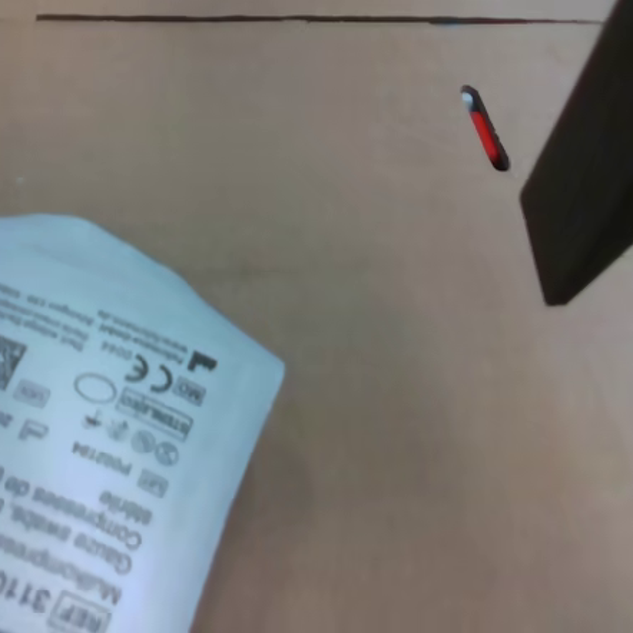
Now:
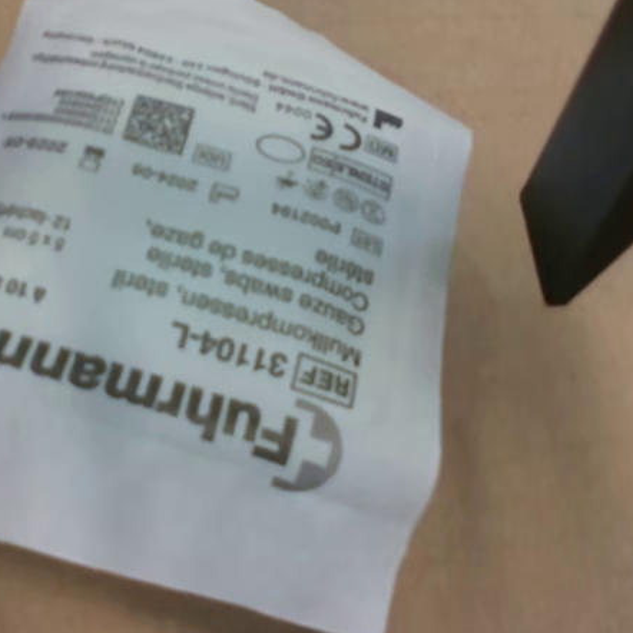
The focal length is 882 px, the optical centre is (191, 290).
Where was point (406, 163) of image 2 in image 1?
[209, 406]
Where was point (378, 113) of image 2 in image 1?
[195, 355]
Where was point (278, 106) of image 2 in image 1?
[103, 346]
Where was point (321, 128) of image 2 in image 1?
[137, 369]
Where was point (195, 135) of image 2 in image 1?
[21, 371]
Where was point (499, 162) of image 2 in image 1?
[340, 362]
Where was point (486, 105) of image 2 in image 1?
[338, 304]
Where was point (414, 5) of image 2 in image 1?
[288, 201]
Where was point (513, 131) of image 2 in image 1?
[359, 331]
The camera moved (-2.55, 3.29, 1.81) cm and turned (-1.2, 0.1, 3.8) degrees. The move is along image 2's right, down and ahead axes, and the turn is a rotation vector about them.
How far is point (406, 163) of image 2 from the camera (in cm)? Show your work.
Match in image 1: (209, 406)
Lens distortion: small
Corrected for the turn = (209, 406) rotated by (1.2, -0.1, -3.8) degrees = (214, 386)
Disparity in y = 386 - 163 = 223 px
Pixels from centre = 386 - 290 = 96 px
Depth = (focal length · move down - pixels from centre · move ahead) / disparity = (882 · 3.29 - 96 · 1.81) / 223 = (2901.78 - 173.76) / 223 = 2728.02 / 223 = 12.2 cm
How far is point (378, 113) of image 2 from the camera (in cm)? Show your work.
Match in image 1: (195, 355)
Lens distortion: small
Corrected for the turn = (195, 355) rotated by (1.2, -0.1, -3.8) degrees = (197, 336)
Disparity in y = 336 - 113 = 223 px
Pixels from centre = 336 - 290 = 46 px
Depth = (focal length · move down - pixels from centre · move ahead) / disparity = (882 · 3.29 - 46 · 1.81) / 223 = (2901.78 - 83.26) / 223 = 2818.52 / 223 = 12.6 cm
